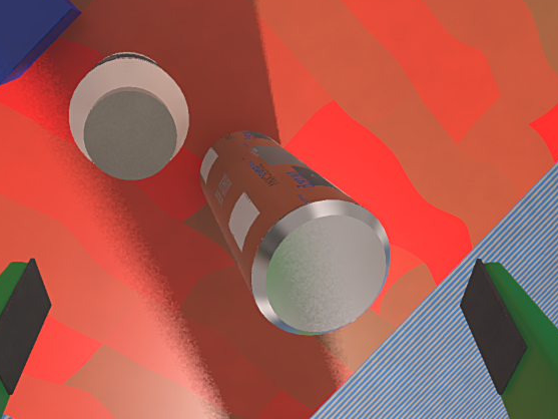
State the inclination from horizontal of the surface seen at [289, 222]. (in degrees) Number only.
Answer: 46
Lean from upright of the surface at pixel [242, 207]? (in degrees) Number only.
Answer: 0
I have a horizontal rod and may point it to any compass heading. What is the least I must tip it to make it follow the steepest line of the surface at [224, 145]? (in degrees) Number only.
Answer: 90
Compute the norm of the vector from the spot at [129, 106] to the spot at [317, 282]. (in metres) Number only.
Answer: 0.087
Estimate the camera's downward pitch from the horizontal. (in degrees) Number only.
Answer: 63
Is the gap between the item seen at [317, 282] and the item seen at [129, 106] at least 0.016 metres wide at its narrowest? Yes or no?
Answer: Yes.
